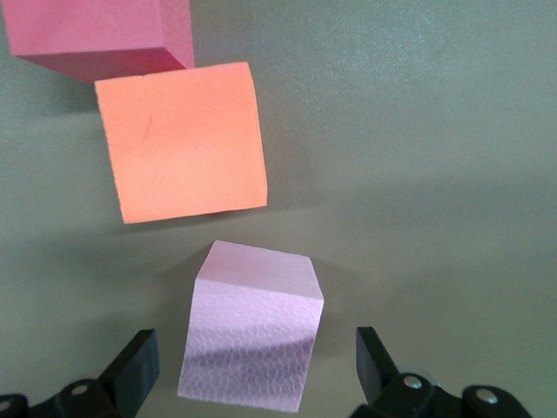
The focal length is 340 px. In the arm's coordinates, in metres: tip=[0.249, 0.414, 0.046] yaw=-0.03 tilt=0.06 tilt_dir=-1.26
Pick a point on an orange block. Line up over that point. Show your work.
Orange block: pixel (180, 154)
Going straight down, the gripper lands at: (258, 333)
Offset right in the image ≈ -0.030 m
Offset up in the image ≈ 0.086 m
Image right, in the arm's axes = (cos(yaw), sin(yaw)) = (cos(-0.03), sin(-0.03)) = (1.000, -0.030)
Image up, in the arm's axes = (-sin(yaw), cos(yaw)) = (0.030, 1.000)
Move = offset right × image right + offset up × image up = -0.030 × (1.000, -0.030) + 0.086 × (0.030, 1.000) = (-0.027, 0.087) m
Target = tip + move = (0.249, 0.414) + (-0.027, 0.087) = (0.222, 0.501) m
Distance to move = √((-0.027)² + 0.087²) = 0.091 m
Already lined up (within 0.02 m)? 0.091 ≥ 0.02, so no
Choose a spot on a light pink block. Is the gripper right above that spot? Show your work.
Light pink block: pixel (251, 323)
Going straight down, the gripper lands at: (258, 333)
Offset right in the image ≈ -0.002 m
Offset up in the image ≈ 0.011 m
Image right, in the arm's axes = (cos(yaw), sin(yaw)) = (cos(-0.03), sin(-0.03)) = (1.000, -0.030)
Image up, in the arm's axes = (-sin(yaw), cos(yaw)) = (0.030, 1.000)
Move = offset right × image right + offset up × image up = -0.002 × (1.000, -0.030) + 0.011 × (0.030, 1.000) = (-0.002, 0.011) m
Target = tip + move = (0.249, 0.414) + (-0.002, 0.011) = (0.247, 0.425) m
Distance to move = √((-0.002)² + 0.011²) = 0.011 m
Lined up (within 0.02 m)? 0.011 < 0.02, so yes
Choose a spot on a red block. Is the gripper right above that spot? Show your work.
Red block: pixel (97, 37)
Going straight down, the gripper lands at: (258, 333)
Offset right in the image ≈ -0.059 m
Offset up in the image ≈ 0.132 m
Image right, in the arm's axes = (cos(yaw), sin(yaw)) = (cos(-0.03), sin(-0.03)) = (1.000, -0.030)
Image up, in the arm's axes = (-sin(yaw), cos(yaw)) = (0.030, 1.000)
Move = offset right × image right + offset up × image up = -0.059 × (1.000, -0.030) + 0.132 × (0.030, 1.000) = (-0.055, 0.134) m
Target = tip + move = (0.249, 0.414) + (-0.055, 0.134) = (0.194, 0.548) m
Distance to move = √((-0.055)² + 0.134²) = 0.145 m
Lined up (within 0.02 m)? 0.145 ≥ 0.02, so no
